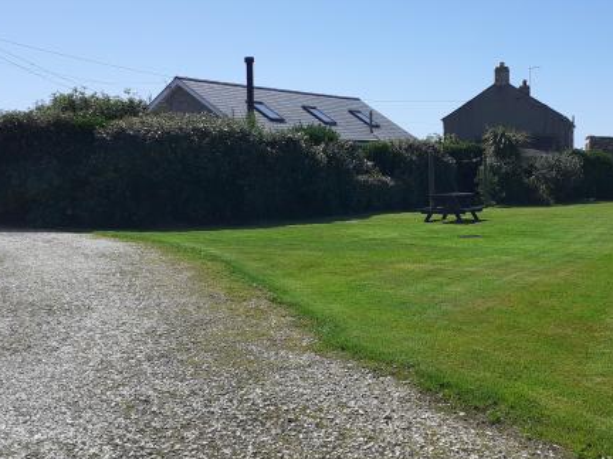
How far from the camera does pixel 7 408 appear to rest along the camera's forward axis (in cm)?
730

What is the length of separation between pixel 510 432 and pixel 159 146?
2039 cm

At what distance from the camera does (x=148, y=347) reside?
932 centimetres

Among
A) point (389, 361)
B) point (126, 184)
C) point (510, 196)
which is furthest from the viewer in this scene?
point (510, 196)

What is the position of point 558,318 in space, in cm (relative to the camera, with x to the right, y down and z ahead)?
(319, 112, 1026)

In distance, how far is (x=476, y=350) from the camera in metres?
8.78

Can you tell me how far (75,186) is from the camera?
2485 centimetres

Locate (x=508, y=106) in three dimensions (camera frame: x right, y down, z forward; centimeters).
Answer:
(1371, -832, 5461)

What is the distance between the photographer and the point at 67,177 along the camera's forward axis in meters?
24.7

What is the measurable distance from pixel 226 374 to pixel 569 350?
144 inches

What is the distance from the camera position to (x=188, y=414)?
7041mm

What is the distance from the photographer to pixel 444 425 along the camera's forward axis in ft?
21.9

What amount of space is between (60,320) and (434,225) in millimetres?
15393

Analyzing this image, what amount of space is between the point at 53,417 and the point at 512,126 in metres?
50.5

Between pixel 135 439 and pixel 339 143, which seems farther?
pixel 339 143

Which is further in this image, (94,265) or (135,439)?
(94,265)

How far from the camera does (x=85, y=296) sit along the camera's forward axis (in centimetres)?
1244

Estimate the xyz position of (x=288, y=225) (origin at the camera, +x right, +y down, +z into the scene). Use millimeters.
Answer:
(-530, -115, 25210)

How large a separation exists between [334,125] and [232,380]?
39.5 meters

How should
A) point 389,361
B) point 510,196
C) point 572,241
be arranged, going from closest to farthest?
1. point 389,361
2. point 572,241
3. point 510,196

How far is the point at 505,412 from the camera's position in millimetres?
6883

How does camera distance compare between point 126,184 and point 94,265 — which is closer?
point 94,265

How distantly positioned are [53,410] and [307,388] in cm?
219
